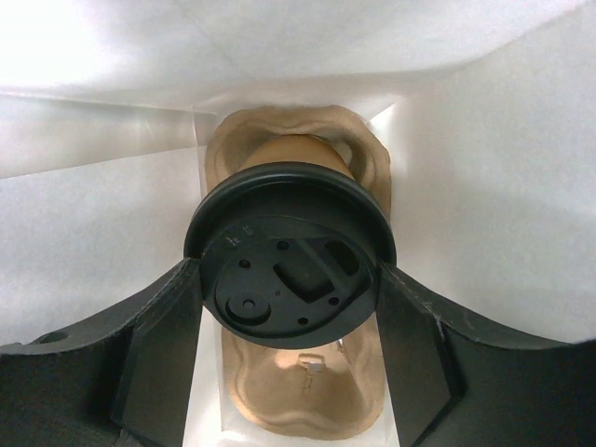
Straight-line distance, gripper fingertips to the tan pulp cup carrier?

Right now, the tan pulp cup carrier is 0.120 m from the gripper tips.

